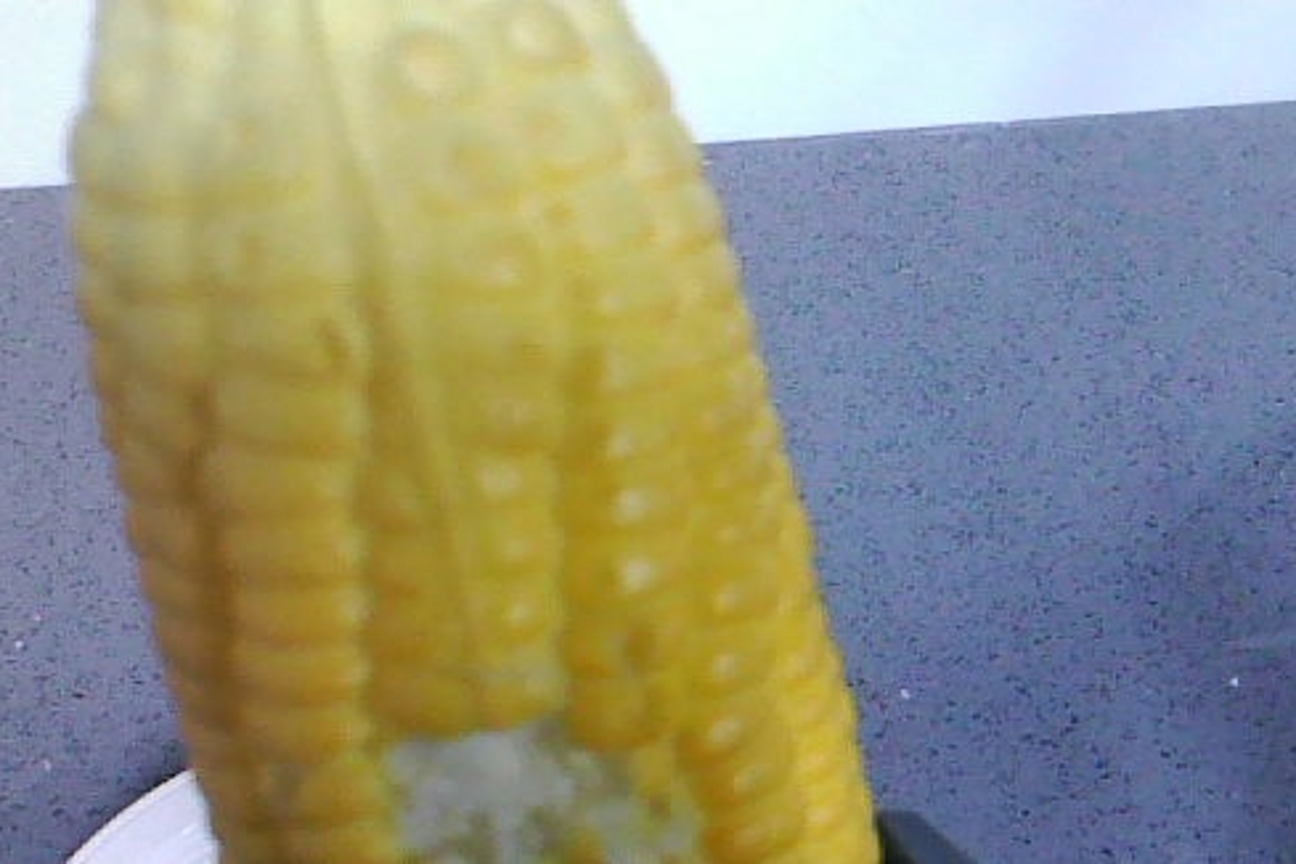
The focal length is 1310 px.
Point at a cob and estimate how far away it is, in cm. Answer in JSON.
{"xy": [473, 536], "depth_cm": 7.9}
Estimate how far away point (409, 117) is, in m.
0.074
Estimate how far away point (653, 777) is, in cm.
8.6
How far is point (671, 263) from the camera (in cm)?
8.2
